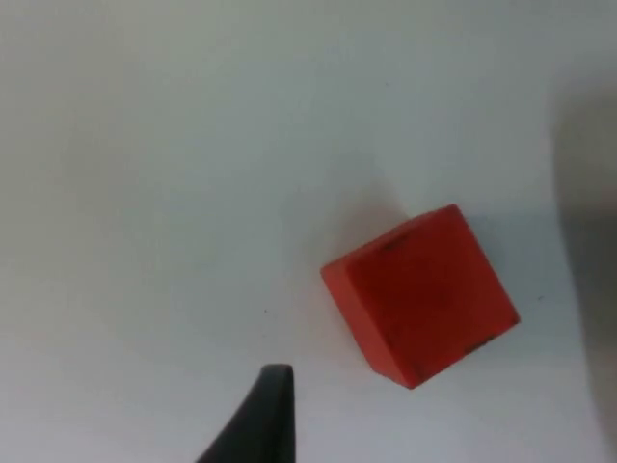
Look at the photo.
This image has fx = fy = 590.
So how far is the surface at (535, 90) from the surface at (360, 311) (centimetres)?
roughly 14.6 cm
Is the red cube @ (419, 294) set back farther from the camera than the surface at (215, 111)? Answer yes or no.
No
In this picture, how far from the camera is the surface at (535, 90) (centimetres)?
Around 27.9 cm.
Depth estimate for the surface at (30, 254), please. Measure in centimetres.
23.4 cm from the camera.
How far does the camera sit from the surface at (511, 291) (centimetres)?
About 26.5 cm from the camera.
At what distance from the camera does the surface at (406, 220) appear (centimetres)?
It's about 26.1 cm away.
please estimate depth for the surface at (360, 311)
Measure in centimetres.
21.2 cm, roughly.
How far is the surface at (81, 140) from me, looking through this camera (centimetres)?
Maybe 24.3 cm.
